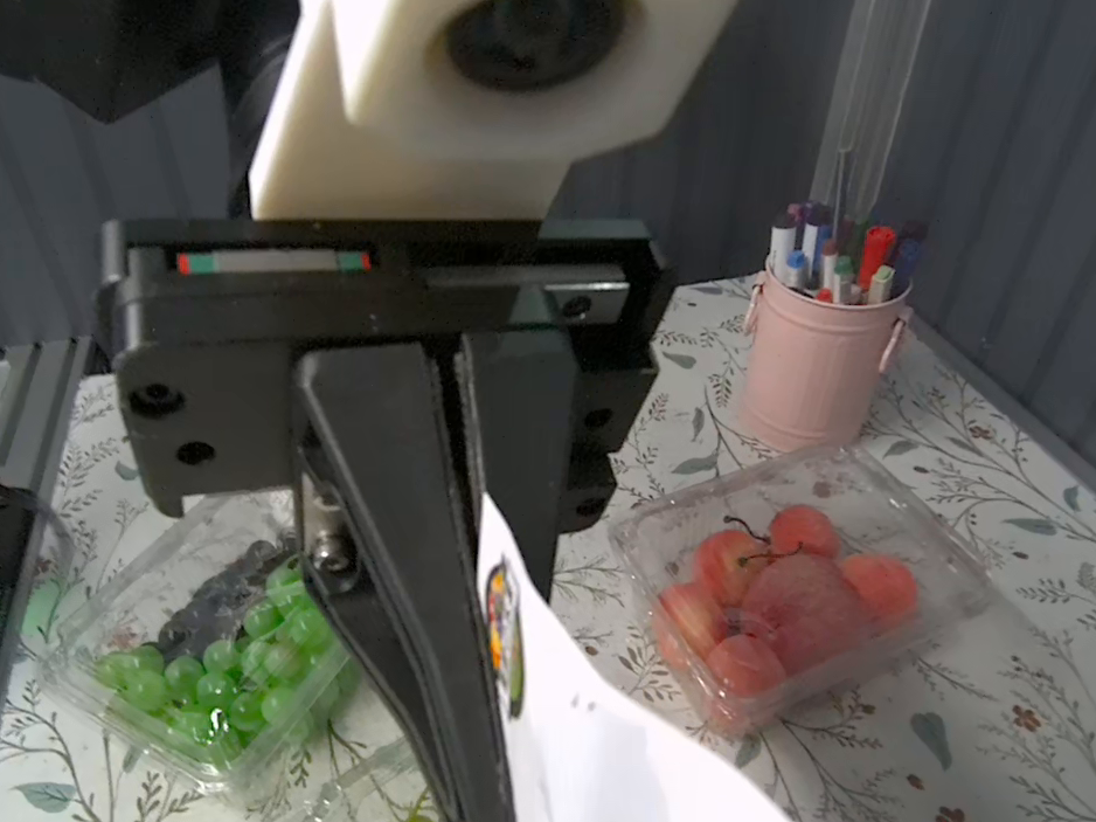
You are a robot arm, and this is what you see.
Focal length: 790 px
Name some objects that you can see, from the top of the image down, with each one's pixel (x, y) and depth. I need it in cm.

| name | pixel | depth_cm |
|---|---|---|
| pink metal bucket | [814, 368] | 53.0 |
| red fruit | [806, 529] | 46.0 |
| red fruit | [727, 563] | 44.4 |
| clear plastic fruit container | [768, 587] | 41.8 |
| red fruit | [886, 587] | 42.8 |
| red fruit | [805, 608] | 40.4 |
| red fruit | [688, 621] | 41.6 |
| clear plastic fruit container | [208, 651] | 40.0 |
| red fruit | [742, 668] | 39.2 |

